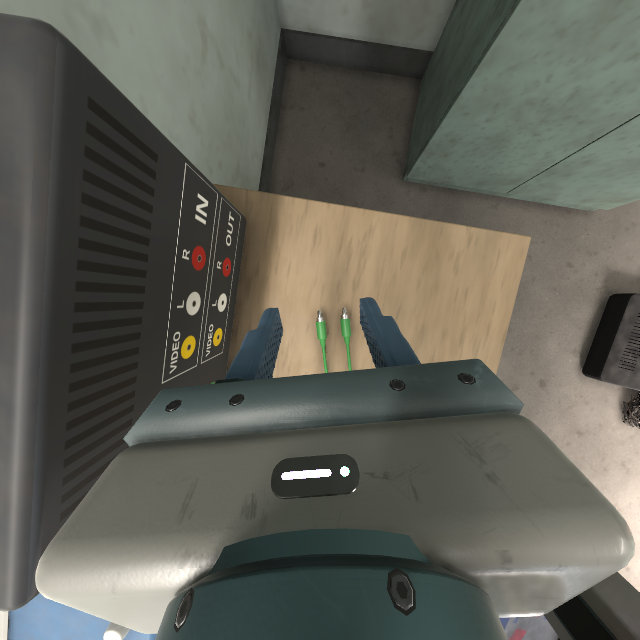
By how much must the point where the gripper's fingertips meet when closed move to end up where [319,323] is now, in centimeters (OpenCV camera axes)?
(-0.1, 0.8, 12.3)

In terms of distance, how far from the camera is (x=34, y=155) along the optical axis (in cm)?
8.6

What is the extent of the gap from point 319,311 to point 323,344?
4.3cm

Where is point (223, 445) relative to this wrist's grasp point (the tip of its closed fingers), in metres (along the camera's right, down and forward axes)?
(-0.025, 0.036, -0.106)

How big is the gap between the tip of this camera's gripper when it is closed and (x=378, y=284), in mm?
155

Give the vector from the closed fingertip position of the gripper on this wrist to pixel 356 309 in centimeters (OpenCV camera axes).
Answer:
(4.8, -1.0, 13.2)

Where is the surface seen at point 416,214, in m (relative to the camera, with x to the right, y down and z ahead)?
(0.439, -0.480, 1.024)

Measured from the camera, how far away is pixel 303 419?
0.204ft

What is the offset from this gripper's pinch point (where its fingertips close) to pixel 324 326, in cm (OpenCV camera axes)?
(0.6, 1.2, 12.5)

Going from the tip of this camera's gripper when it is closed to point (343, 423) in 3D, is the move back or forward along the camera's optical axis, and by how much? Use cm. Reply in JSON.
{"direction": "back", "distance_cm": 10.2}

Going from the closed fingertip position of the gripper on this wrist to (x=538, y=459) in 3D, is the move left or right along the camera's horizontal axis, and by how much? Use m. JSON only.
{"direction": "right", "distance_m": 0.045}

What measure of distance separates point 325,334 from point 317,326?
0.048ft

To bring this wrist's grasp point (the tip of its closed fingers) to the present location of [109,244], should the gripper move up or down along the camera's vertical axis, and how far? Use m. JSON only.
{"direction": "up", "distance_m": 0.035}

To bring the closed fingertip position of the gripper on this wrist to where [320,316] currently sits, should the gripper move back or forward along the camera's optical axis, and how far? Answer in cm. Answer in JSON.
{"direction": "forward", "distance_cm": 12.5}

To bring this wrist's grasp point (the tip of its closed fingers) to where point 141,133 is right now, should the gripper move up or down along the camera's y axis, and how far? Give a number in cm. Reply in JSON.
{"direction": "up", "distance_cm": 9.9}

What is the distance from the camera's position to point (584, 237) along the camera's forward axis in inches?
39.76

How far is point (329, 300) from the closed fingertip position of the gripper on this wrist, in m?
0.134

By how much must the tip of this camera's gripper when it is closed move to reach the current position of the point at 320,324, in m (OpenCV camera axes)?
(0.001, 0.009, 0.123)

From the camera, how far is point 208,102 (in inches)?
21.25
